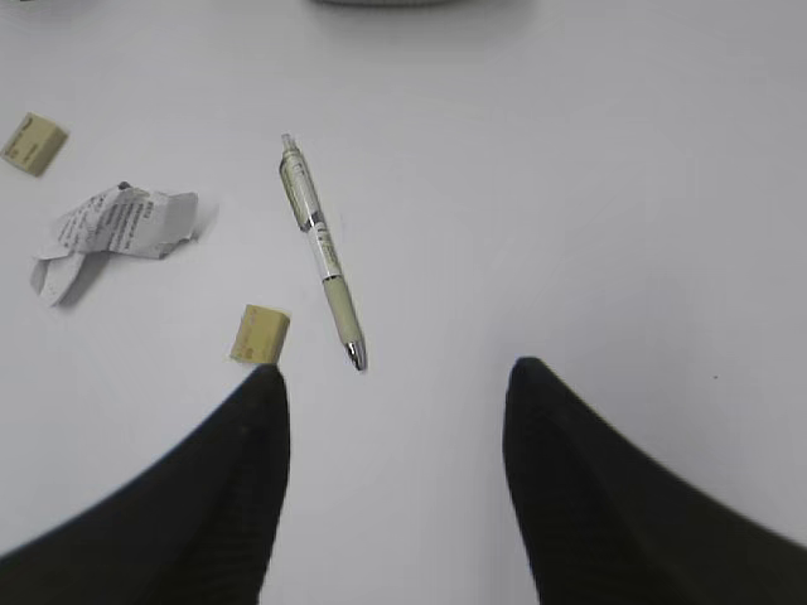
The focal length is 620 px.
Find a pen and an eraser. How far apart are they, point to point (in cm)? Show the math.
Pen: at (295, 175), depth: about 36.1 cm
Eraser: at (38, 139), depth: about 36.4 cm
Offset in the image plane: about 15.1 cm
Depth offset = 36.4 - 36.1 = 0.3 cm
Distance = sqrt(offset in the image plane^2 + depth offset^2) = sqrt(15.1^2 + 0.3^2) = 15.1 cm
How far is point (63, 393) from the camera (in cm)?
34.2
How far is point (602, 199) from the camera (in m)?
0.366
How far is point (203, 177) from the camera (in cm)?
37.0
